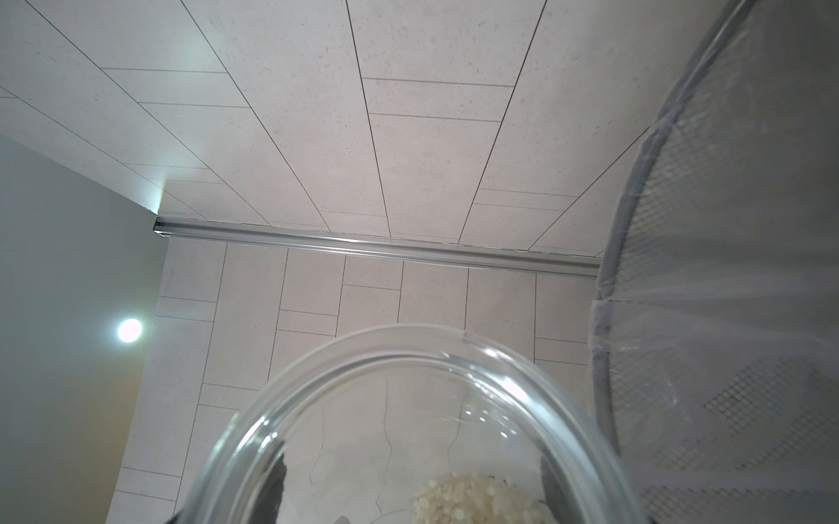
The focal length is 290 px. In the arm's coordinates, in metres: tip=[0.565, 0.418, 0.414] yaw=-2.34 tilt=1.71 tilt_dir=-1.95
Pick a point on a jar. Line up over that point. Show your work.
Jar: pixel (408, 400)
Going straight down, the gripper lands at: (502, 463)
Gap right in the image ≈ 0.013 m, after correcting for the viewing angle (in raw pixels, the point is left of the landing spot)
Gap up in the image ≈ -0.001 m
Image right, in the arm's axes = (cos(yaw), sin(yaw)) = (cos(-2.34), sin(-2.34)) = (-0.696, -0.718)
Image up, in the arm's axes = (-sin(yaw), cos(yaw)) = (0.718, -0.696)
Move = gap right · image right + gap up · image up = 0.013 · (-0.696, -0.718) + (-0.001) · (0.718, -0.696) = (-0.010, -0.009) m
New position = tip + move = (0.565, 0.418) + (-0.010, -0.009) = (0.555, 0.409) m
Distance to move = √((-0.010)² + (-0.009)²) = 0.013 m
Lined up already (within 0.02 m)? 0.013 < 0.02, so yes
